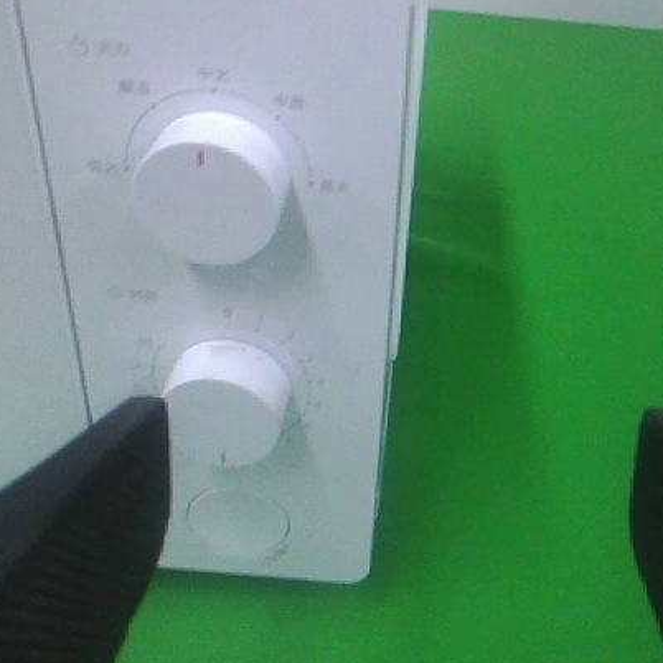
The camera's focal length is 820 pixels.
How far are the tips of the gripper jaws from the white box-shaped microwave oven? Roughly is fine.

12 cm

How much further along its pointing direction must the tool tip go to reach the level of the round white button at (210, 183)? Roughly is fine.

9 cm

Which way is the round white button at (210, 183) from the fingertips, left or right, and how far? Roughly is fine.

Left 5 cm

